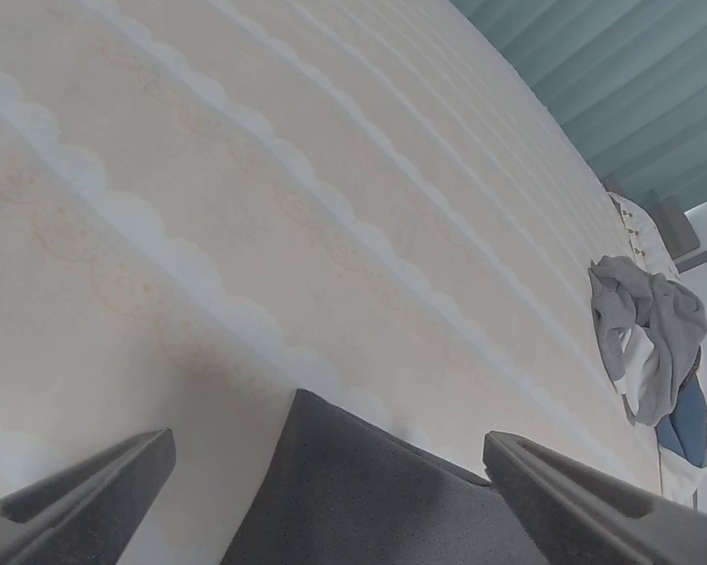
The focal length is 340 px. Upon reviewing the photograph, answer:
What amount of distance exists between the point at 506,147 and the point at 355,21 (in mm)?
235

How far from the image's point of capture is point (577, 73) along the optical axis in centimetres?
103.2

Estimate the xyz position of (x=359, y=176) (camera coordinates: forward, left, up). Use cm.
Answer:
(18.1, -0.3, 5.8)

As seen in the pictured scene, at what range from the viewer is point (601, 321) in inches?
13.81

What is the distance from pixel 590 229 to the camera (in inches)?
21.40

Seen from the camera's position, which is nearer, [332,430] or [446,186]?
[332,430]

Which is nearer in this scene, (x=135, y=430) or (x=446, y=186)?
(x=135, y=430)

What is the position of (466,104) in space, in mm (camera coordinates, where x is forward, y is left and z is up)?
(360, -135, 208)

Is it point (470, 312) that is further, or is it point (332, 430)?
point (470, 312)

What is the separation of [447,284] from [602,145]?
152.6cm

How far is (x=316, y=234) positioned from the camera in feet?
0.484

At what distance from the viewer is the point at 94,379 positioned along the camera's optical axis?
7.8 cm

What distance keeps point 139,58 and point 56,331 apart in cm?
13.1

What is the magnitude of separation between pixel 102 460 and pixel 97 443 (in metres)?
0.015

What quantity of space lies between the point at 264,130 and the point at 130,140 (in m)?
0.064

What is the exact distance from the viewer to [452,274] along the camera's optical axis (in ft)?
0.659

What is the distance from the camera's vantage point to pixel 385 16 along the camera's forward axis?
342 mm

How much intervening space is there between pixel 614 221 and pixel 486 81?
668 mm

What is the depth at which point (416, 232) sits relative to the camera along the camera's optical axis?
194 millimetres

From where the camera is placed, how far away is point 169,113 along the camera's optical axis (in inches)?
4.83

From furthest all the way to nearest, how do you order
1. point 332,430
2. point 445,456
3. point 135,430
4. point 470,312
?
point 470,312
point 445,456
point 332,430
point 135,430

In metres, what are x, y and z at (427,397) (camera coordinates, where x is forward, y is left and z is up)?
(0.153, -0.035, -0.053)

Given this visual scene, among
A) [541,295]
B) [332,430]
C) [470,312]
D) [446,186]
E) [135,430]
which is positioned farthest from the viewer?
[541,295]
